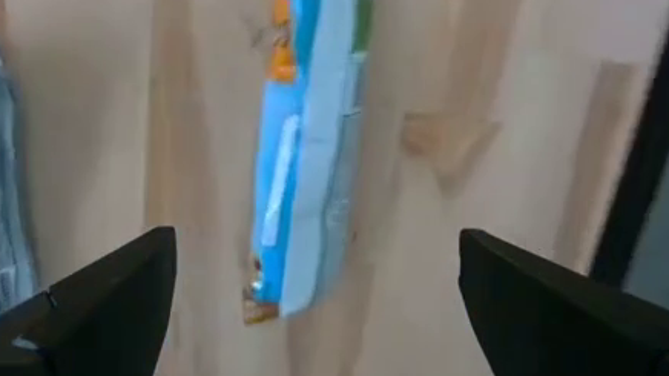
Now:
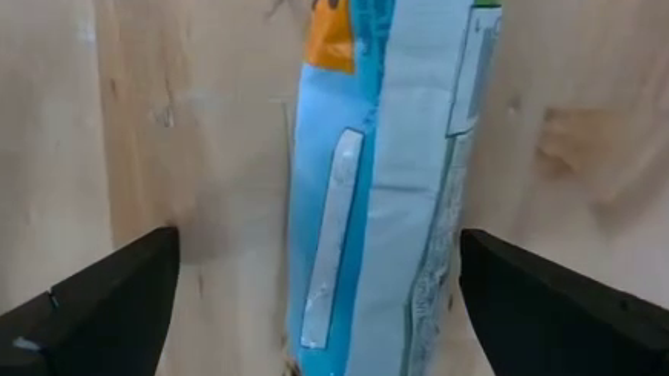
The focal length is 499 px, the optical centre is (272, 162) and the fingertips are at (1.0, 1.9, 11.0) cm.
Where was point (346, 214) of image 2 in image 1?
[288, 162]
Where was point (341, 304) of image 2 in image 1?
[284, 217]
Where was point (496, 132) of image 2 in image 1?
[377, 125]
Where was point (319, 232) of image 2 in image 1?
[273, 168]
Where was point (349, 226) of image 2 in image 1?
[290, 169]
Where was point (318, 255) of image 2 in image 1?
[273, 186]
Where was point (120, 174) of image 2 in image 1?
[155, 138]
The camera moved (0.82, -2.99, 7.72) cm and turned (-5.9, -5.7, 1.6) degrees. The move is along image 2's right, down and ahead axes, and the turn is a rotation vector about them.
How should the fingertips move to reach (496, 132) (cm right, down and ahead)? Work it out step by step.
In image 1: (377, 125)
Lens distortion: small
With the camera's turn undone = (377, 125) rotated by (5.9, 5.7, -1.6) degrees = (430, 67)
Parallax in x = 430 - 496 = -66 px
Pixels from centre = 430 - 272 = 158 px
Depth = (focal length · move right - pixels from centre · move ahead) / parallax = (499 · 0.82 - 158 · 7.72) / (-66) = (409.18 - 1219.76) / (-66) = -810.58 / (-66) = 12.3 cm
Right of the camera = (x - centre x) · depth / focal length = (496 - 272) · 12.3 / 499 = 5.5 cm
Down from the camera = (y - centre y) · depth / focal length = (132 - 162) · 12.3 / 499 = -0.7 cm
From the fingertips = (right, down, depth) - fingertips = (5.5, -0.7, 12.3) - (1.0, 1.9, 11.0) = (4.5, -2.6, 1.3) cm
Is that point where the fingertips would close? no
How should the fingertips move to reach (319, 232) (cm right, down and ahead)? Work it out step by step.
In image 1: (273, 168)
Lens distortion: small
With the camera's turn undone = (273, 168) rotated by (5.9, 5.7, -1.6) degrees = (322, 116)
Parallax in y = 116 - 232 = -116 px
Pixels from centre = 116 - 162 = -46 px
Depth = (focal length · move down - pixels from centre · move ahead) / parallax = (499 · (-2.99) - (-46) · 7.72) / (-116) = (-1492.01 - (-355.12)) / (-116) = -1136.89 / (-116) = 9.8 cm
Right of the camera = (x - centre x) · depth / focal length = (319 - 272) · 9.8 / 499 = 0.9 cm
Down from the camera = (y - centre y) · depth / focal length = (232 - 162) · 9.8 / 499 = 1.4 cm
From the fingertips = (right, down, depth) - fingertips = (0.9, 1.4, 9.8) - (1.0, 1.9, 11.0) = (-0.1, -0.5, -1.2) cm
Is that point where the fingertips would close? yes
